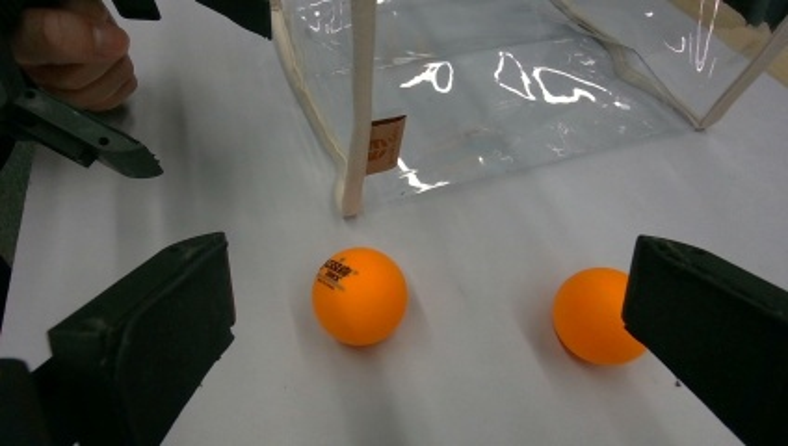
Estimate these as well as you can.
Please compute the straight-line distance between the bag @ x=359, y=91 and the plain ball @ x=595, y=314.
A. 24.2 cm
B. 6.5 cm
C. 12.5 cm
C
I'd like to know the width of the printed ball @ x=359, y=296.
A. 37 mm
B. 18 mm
A
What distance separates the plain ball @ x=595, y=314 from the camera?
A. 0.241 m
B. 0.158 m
B
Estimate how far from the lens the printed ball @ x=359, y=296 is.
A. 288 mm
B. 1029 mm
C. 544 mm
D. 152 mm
D
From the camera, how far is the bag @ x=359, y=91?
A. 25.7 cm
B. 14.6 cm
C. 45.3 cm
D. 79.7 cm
B
